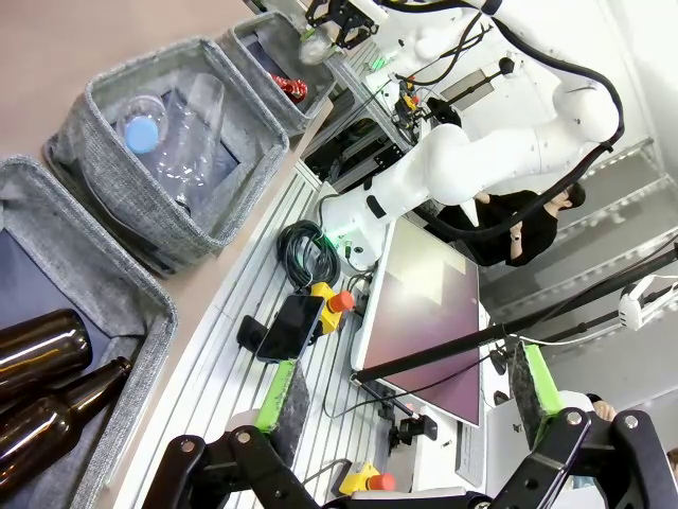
Relative to the camera, the surface at (520, 137) sits at a depth of 0.67 m.
Relative to the camera, the surface at (239, 181) sits at a depth of 0.54 m.
Relative to the camera, the surface at (593, 172) sits at a depth of 3.02 m.
